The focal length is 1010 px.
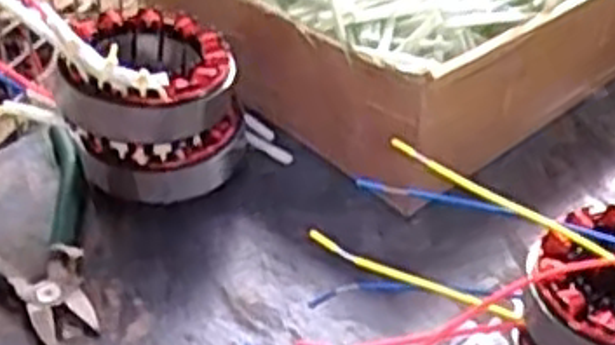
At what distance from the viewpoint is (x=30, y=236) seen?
0.53 metres

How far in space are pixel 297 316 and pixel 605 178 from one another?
0.21m

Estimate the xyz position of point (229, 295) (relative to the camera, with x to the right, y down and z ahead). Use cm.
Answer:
(-3.7, 6.0, 50.6)

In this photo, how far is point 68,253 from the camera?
51.3 centimetres

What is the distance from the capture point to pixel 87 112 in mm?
504

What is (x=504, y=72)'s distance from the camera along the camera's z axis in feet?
1.73

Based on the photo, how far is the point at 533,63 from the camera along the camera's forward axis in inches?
21.53

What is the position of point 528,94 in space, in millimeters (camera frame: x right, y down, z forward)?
(126, -44, 565)

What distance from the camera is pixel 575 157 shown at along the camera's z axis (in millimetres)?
598

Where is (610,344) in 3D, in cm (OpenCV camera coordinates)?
(11.8, 6.7, 38.7)

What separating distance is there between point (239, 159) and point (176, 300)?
0.10 m

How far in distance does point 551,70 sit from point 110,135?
246 millimetres

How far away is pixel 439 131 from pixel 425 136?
1.0 cm

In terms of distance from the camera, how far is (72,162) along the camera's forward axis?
0.56m

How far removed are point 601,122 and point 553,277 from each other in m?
0.24

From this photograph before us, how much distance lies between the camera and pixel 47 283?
49.2 cm

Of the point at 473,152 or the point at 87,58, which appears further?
the point at 473,152

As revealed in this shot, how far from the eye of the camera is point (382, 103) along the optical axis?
50.6cm

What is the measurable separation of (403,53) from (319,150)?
78 mm

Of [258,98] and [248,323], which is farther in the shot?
[258,98]

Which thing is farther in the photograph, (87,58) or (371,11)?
(371,11)
